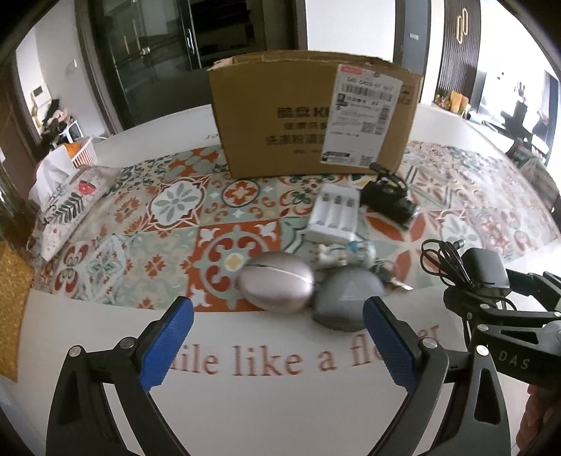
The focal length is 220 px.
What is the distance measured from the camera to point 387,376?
5.15 inches

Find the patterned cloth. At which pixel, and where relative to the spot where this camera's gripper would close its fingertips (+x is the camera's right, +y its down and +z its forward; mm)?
[140,225], offset (-185, -53, 118)

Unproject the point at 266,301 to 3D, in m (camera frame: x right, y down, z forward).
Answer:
(-0.009, 0.048, 0.159)

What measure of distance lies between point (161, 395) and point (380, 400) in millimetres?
183

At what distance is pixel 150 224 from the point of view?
24.7cm

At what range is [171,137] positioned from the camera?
0.41 m

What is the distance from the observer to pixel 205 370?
0.15 metres

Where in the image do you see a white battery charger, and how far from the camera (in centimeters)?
(335,214), 22.3 centimeters

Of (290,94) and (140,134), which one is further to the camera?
(140,134)

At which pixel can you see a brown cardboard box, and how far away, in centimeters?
[312, 116], 20.1 centimeters

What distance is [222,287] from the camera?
19.0 centimetres

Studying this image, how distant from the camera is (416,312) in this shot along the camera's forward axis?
0.16 meters

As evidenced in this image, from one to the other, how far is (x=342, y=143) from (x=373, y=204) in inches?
3.13

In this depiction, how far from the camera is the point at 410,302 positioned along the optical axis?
6.53 inches

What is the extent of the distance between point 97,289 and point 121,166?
0.31 meters

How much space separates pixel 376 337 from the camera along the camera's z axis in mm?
90

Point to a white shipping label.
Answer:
(361,116)

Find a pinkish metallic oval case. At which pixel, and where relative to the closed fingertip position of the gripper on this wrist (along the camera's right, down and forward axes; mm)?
[277, 286], offset (0, 1, 30)

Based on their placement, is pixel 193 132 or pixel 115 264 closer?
pixel 115 264

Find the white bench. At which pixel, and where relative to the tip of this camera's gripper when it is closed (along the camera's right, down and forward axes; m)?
(245, 403), offset (-0.024, 0.092, -0.002)

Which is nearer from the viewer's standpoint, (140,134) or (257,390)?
(257,390)

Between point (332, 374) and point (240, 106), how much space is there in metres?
0.26

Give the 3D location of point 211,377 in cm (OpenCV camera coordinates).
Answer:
(-5.4, 11.2, 14.2)
